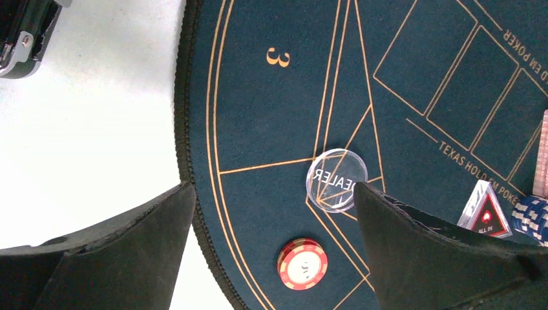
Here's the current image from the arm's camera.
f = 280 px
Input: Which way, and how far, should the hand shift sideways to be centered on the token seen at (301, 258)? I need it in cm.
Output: Right: 2.2 cm.
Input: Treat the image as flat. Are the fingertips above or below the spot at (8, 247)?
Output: Above.
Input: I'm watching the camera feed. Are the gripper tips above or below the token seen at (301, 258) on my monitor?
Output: Above.
